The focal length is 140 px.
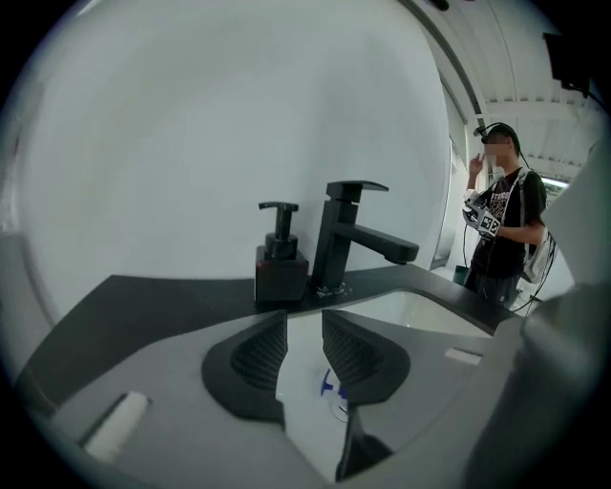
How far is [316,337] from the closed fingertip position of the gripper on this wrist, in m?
0.126

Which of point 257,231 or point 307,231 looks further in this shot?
point 307,231

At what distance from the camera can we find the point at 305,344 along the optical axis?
0.619 ft

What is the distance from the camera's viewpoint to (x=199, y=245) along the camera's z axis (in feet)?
0.657

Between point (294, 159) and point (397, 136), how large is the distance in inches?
12.35

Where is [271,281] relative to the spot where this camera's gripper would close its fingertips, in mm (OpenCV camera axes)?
(-51, -4, 68)

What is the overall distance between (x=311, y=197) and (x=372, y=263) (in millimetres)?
249

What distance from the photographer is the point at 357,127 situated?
24.7 cm

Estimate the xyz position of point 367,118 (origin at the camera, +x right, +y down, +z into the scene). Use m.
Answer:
(0.139, -0.280, 0.250)

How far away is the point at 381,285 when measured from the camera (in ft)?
0.954

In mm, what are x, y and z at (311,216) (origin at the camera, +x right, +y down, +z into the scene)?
(12, -50, 265)

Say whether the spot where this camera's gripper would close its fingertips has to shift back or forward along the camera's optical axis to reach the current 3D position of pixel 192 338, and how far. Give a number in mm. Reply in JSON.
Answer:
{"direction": "back", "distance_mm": 61}

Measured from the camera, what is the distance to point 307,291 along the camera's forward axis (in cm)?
23.1

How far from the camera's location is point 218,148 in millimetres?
172

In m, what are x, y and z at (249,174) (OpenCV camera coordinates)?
(-0.086, -0.107, 0.203)

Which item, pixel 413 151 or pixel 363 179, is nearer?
pixel 363 179

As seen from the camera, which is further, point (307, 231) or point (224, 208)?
point (307, 231)

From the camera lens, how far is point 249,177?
0.204 metres

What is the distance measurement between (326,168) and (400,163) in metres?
0.244

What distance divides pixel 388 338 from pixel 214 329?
0.276 ft

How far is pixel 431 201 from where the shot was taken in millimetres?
435

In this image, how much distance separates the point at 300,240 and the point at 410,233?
0.387 m

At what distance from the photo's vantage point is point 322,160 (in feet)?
0.790

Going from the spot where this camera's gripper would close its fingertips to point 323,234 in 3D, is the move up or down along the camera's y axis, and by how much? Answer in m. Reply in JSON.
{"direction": "up", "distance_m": 0.067}

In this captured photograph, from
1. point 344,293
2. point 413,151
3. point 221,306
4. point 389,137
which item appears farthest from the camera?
point 413,151

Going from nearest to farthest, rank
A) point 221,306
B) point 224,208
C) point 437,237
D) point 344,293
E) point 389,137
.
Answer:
point 221,306 < point 224,208 < point 344,293 < point 389,137 < point 437,237

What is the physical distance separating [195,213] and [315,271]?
216 millimetres
